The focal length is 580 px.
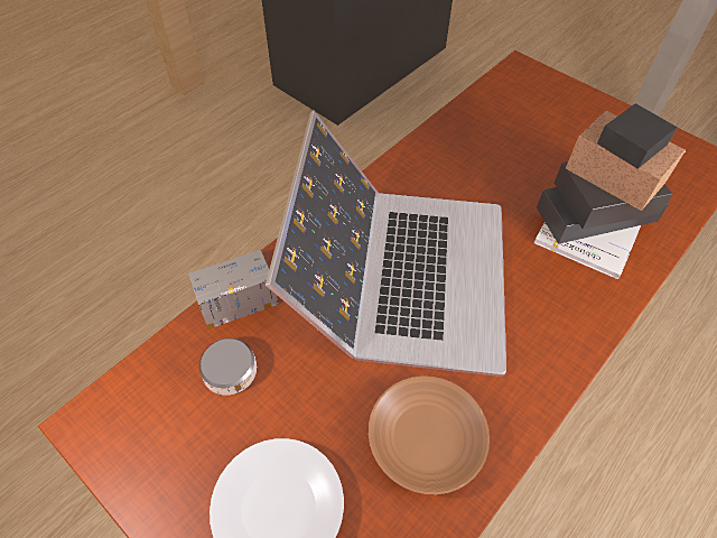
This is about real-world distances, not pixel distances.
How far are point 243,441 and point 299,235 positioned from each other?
12.30 inches

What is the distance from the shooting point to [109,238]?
205.0cm

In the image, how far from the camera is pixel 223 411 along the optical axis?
877mm

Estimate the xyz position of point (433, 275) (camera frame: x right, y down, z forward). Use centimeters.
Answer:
(13.0, 1.1, 101.1)

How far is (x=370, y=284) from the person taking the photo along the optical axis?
1001 mm

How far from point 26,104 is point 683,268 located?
2.668m

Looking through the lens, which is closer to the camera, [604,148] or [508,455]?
[508,455]

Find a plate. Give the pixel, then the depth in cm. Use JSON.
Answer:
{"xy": [428, 435], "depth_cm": 85.4}

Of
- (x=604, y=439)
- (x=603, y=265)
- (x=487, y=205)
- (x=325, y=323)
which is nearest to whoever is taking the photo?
(x=325, y=323)

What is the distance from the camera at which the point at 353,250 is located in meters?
0.989

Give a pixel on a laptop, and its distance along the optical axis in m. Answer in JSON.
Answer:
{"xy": [390, 267], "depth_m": 1.021}

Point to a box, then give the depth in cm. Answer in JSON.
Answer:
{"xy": [233, 288], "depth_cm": 91.4}

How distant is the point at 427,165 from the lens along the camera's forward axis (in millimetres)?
1187

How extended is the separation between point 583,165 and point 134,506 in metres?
0.875

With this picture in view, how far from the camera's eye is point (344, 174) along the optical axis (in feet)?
3.357

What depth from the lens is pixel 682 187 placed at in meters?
1.156

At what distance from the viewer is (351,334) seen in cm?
92.2

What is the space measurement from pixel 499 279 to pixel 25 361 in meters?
1.496

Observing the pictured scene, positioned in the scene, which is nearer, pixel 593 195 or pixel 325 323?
pixel 325 323

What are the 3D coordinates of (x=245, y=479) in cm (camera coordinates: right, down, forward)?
(-15.8, 29.4, 81.2)
